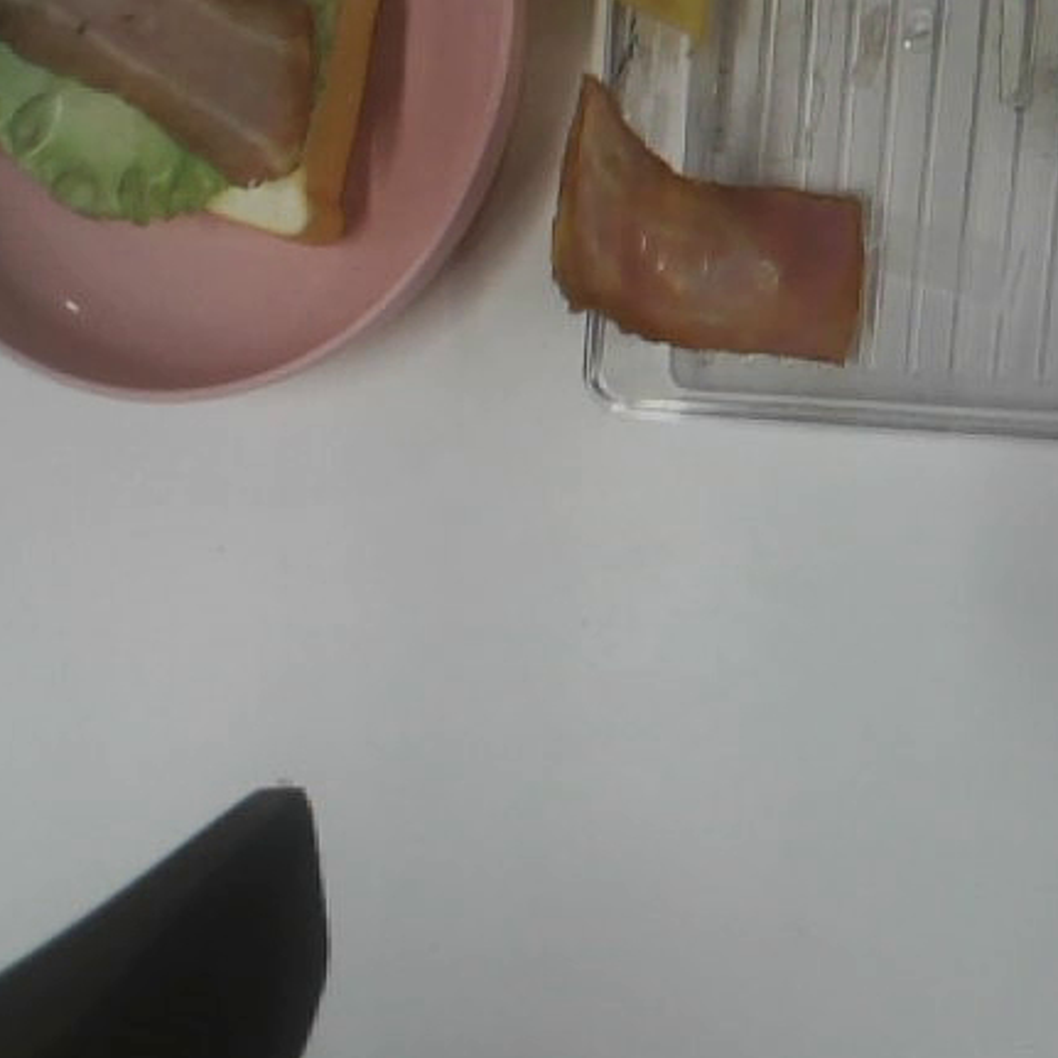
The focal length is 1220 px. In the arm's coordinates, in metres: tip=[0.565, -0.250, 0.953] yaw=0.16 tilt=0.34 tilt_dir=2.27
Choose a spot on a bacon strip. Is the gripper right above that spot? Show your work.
Bacon strip: pixel (708, 266)
Where the gripper would land: (823, 603)
Error right in the image ≈ -0.027 m
Error up in the image ≈ 0.083 m
Image right, in the arm's axes = (cos(yaw), sin(yaw)) = (cos(0.16), sin(0.16)) = (0.987, 0.159)
Image up, in the arm's axes = (-sin(yaw), cos(yaw)) = (-0.159, 0.987)
Move = error right · image right + error up · image up = -0.027 · (0.987, 0.159) + 0.083 · (-0.159, 0.987) = (-0.040, 0.078) m
New position = tip + move = (0.565, -0.250) + (-0.040, 0.078) = (0.525, -0.172) m
Length of the move = √((-0.040)² + 0.078²) = 0.088 m
Lined up (within 0.02 m)? 0.088 ≥ 0.02, so no
